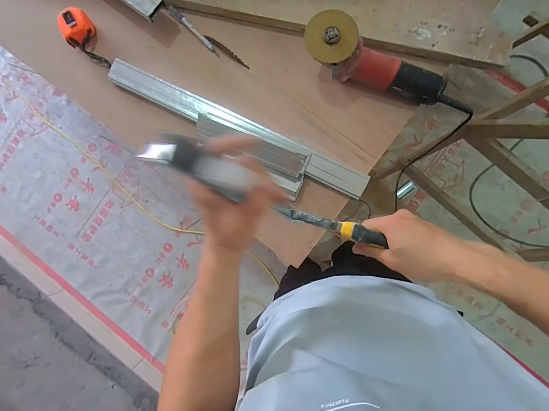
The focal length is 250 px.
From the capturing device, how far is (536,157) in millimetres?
1123

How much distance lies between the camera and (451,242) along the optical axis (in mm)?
293

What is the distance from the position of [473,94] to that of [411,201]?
0.57 meters

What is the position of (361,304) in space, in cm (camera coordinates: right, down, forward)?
(10.9, 12.5, 32.1)

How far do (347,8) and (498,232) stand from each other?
1235mm

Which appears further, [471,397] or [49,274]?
[49,274]

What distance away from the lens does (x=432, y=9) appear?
0.49m

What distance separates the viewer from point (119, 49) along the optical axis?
0.59 metres

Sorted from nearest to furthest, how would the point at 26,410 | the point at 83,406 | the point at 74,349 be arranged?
the point at 26,410
the point at 83,406
the point at 74,349

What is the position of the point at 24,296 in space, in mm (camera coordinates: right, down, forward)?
(-1202, 437, 1221)

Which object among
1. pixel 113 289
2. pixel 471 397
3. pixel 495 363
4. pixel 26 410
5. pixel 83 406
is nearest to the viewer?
pixel 471 397

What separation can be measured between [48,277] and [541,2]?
2.63 metres

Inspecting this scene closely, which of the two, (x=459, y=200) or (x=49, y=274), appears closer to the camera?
(x=459, y=200)

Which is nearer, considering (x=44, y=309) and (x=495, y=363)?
(x=495, y=363)

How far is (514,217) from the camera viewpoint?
1.17 meters

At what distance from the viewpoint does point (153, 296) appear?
4.451 ft

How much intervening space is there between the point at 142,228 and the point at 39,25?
966 millimetres

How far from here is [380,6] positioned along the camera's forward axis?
1.660ft

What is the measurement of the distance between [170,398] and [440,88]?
62.5 centimetres

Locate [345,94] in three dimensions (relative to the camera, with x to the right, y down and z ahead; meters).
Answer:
(0.150, -0.234, 0.538)

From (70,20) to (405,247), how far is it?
2.678ft

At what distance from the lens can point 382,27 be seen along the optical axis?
50.6 centimetres

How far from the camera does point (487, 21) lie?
0.48 m
